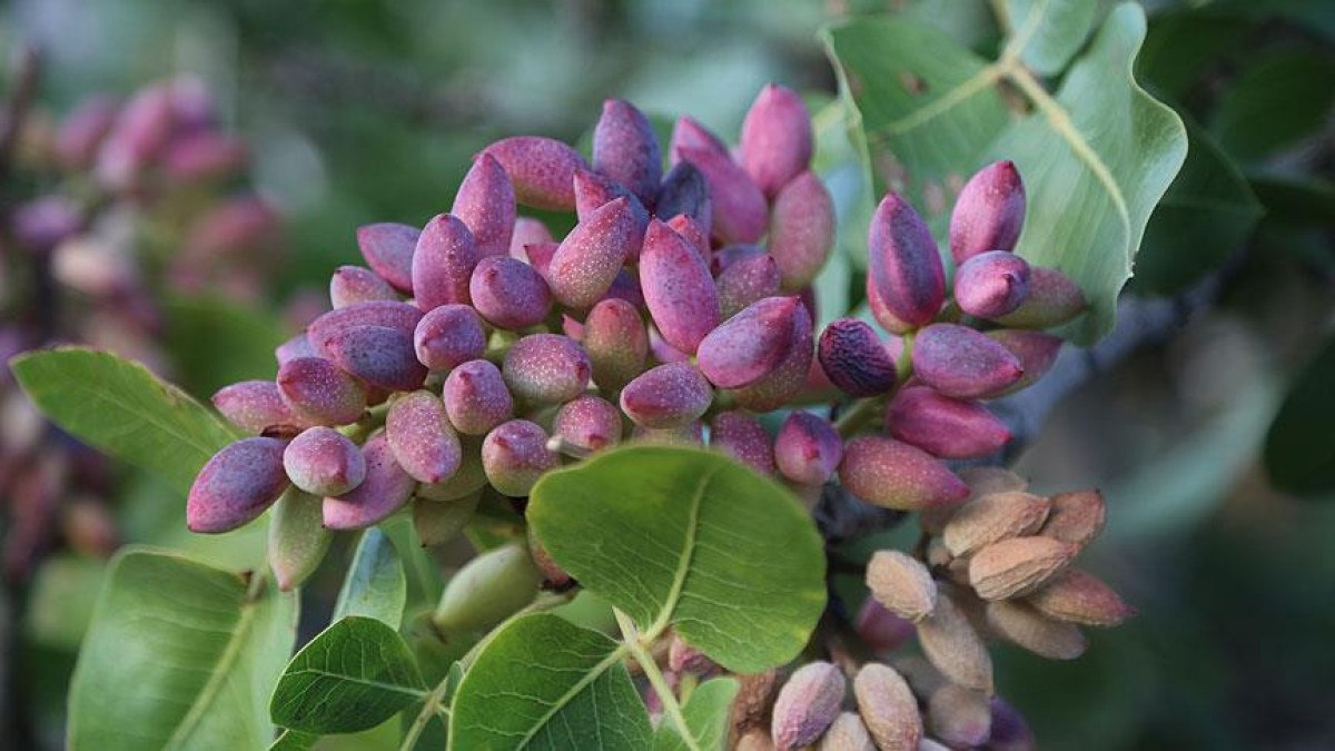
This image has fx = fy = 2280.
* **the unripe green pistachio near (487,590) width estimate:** 0.5 inches
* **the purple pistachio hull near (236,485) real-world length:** 0.8 inches
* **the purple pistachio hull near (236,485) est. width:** 0.5 inches
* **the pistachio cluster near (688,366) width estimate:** 5.6 inches
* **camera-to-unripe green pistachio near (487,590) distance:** 16.3 inches
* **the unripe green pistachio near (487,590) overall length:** 0.8 inches
